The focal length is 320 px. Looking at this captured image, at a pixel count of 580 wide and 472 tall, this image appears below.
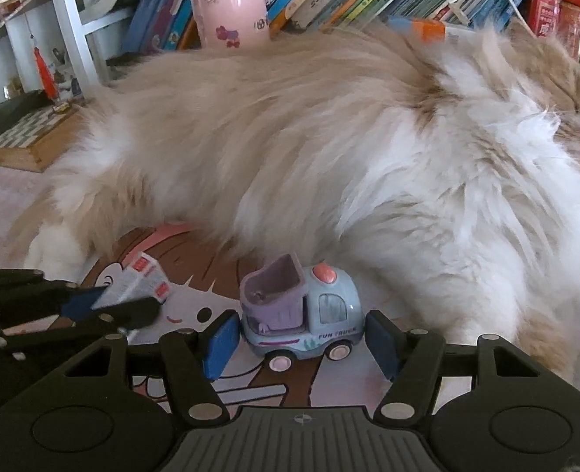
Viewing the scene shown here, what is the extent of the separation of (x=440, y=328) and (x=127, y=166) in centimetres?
22.9

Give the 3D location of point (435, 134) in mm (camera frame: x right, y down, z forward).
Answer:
(75, -53, 152)

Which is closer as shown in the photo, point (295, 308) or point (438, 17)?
point (295, 308)

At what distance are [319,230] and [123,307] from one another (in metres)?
0.113

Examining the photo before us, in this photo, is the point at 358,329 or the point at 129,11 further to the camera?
the point at 129,11

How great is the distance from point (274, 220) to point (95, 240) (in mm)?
154

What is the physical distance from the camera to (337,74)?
16.7 cm

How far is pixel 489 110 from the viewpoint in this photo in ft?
0.475

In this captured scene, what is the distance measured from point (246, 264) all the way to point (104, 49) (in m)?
0.486

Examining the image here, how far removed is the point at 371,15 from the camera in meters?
0.300

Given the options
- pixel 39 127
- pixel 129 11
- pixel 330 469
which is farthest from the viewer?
pixel 129 11

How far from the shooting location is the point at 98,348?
0.073 m

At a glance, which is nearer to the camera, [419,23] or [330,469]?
[330,469]

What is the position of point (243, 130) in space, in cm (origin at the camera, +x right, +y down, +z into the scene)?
(-2.6, -5.9, 17.5)

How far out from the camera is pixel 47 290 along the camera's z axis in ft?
0.496

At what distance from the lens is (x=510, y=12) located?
0.229 metres

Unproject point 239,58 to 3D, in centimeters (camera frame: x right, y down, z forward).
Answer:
(-3.5, -12.2, 20.0)

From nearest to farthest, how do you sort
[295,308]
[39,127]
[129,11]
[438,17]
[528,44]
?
1. [295,308]
2. [528,44]
3. [438,17]
4. [39,127]
5. [129,11]

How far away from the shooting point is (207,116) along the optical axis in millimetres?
183

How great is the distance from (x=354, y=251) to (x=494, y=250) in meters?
0.076

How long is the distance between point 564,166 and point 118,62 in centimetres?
59.2

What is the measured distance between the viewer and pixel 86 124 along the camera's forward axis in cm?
23.5

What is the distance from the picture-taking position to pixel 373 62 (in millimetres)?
170
